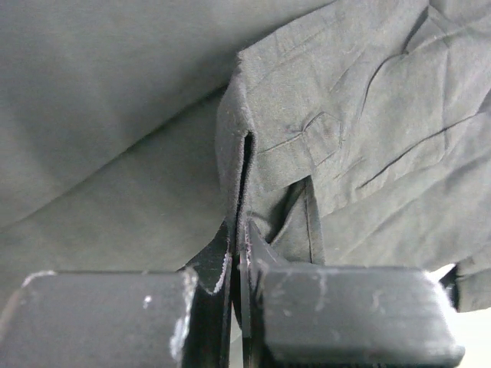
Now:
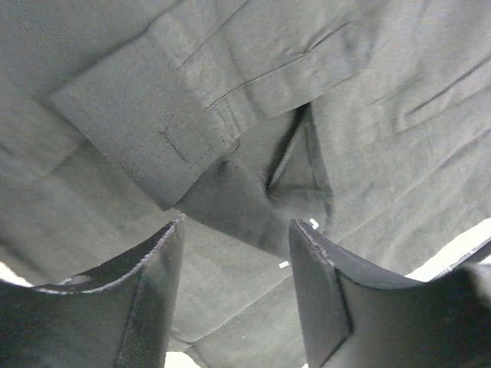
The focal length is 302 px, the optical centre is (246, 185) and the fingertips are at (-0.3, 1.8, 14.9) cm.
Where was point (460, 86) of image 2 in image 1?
[393, 169]
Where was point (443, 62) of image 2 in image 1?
[377, 149]
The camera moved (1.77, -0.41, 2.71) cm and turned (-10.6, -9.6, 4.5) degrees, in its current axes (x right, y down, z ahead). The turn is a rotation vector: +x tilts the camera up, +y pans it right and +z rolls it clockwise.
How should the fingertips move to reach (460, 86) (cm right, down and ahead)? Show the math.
In image 1: (393, 169)
Lens distortion: small
Without the rotation = (393, 169) rotated by (10.6, 9.6, -4.5) degrees = (464, 91)
Parallax in y = 91 - 86 = 5 px, too small to triangulate
Estimated depth ≈ 21.8 cm
Right of the camera ≈ 15.7 cm
Down from the camera ≈ -7.3 cm
Offset = (right, down, depth) - fingertips = (15.7, -7.3, 21.8) - (-0.3, 1.8, 14.9) = (16.0, -9.1, 6.9) cm
Would closing now pinch that exact spot? no
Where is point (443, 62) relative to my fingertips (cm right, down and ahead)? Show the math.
In image 1: (377, 149)
Lens distortion: small
Without the rotation = (377, 149) rotated by (10.6, 9.6, -4.5) degrees = (444, 70)
Parallax in y = 70 - 62 = 8 px, too small to triangulate
Estimated depth ≈ 20.5 cm
Right of the camera ≈ 13.6 cm
Down from the camera ≈ -8.5 cm
Offset = (right, down, depth) - fingertips = (13.6, -8.5, 20.5) - (-0.3, 1.8, 14.9) = (13.9, -10.3, 5.6) cm
Would closing now pinch that exact spot? no
